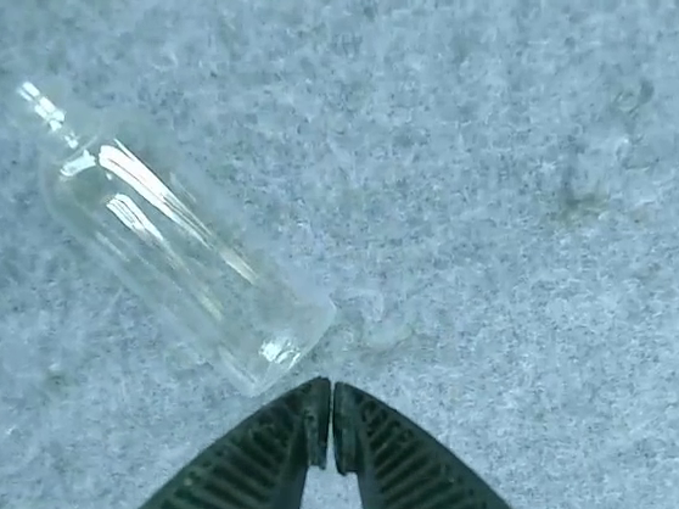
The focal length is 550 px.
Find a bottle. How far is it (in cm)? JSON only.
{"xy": [172, 231], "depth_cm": 19.1}
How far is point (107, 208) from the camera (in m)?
0.189
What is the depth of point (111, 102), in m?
0.180
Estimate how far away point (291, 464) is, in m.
0.101
